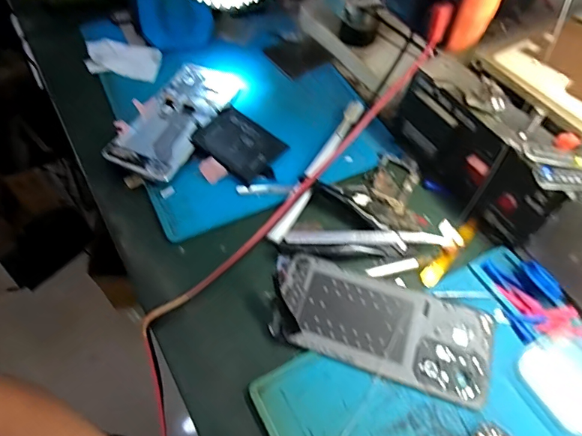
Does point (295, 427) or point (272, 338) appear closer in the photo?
point (295, 427)

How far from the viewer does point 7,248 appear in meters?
1.128

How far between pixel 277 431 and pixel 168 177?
0.229m

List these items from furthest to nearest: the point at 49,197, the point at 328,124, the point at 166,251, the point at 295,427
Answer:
the point at 49,197 → the point at 328,124 → the point at 166,251 → the point at 295,427

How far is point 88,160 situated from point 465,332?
359 mm

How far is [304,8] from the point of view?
535 mm

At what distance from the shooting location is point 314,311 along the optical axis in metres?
0.339

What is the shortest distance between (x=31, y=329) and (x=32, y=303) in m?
0.073

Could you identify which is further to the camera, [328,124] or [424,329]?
[328,124]

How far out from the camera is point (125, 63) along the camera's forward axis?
48.0 centimetres

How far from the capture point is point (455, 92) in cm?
37.3

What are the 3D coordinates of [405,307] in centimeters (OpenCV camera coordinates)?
(8.6, 6.8, 34.0)

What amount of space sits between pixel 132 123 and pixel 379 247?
0.866ft

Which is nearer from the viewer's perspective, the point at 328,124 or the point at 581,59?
the point at 581,59

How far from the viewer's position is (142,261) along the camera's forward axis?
14.24 inches

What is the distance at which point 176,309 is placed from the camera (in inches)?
13.03

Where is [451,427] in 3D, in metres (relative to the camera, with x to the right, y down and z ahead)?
(0.107, 0.141, 0.305)

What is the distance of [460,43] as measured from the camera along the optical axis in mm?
314

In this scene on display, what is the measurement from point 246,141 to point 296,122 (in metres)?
0.061

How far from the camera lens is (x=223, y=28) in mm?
516

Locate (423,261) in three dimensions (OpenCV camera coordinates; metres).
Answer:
(0.109, 0.036, 0.374)

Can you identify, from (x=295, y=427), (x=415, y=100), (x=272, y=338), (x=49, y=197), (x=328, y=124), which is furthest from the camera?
(x=49, y=197)

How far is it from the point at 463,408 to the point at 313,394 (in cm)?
10.3
